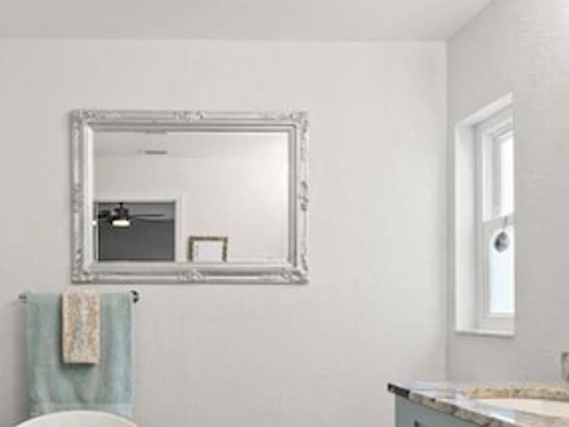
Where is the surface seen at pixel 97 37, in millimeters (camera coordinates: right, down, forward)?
(-844, -778, 2909)

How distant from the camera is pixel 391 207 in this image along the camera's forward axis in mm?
3098

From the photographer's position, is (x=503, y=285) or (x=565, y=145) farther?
(x=503, y=285)

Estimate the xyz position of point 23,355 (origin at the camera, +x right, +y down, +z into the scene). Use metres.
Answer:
(-1.16, 0.63, 2.68)

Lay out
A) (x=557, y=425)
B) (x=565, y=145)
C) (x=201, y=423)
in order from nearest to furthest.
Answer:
(x=557, y=425) → (x=565, y=145) → (x=201, y=423)

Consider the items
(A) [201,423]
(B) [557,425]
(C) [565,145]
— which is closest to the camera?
(B) [557,425]

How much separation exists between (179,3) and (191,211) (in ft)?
2.83

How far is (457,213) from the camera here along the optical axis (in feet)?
10.0

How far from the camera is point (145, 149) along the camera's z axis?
2.94 meters

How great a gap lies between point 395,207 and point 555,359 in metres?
1.04

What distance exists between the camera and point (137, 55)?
2950 millimetres

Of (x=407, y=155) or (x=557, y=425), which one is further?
(x=407, y=155)

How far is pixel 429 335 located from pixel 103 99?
6.00 feet

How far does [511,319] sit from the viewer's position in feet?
9.07

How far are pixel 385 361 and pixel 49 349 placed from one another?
151 cm

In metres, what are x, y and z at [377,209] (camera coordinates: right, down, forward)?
(0.41, 0.00, 3.08)

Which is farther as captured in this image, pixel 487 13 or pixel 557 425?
pixel 487 13

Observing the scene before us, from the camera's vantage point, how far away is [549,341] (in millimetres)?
2336

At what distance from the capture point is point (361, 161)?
310cm

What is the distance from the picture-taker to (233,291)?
2901 mm

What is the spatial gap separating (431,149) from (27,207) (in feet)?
6.10

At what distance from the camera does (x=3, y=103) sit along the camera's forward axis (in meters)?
2.81

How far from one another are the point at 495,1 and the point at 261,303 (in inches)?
60.2
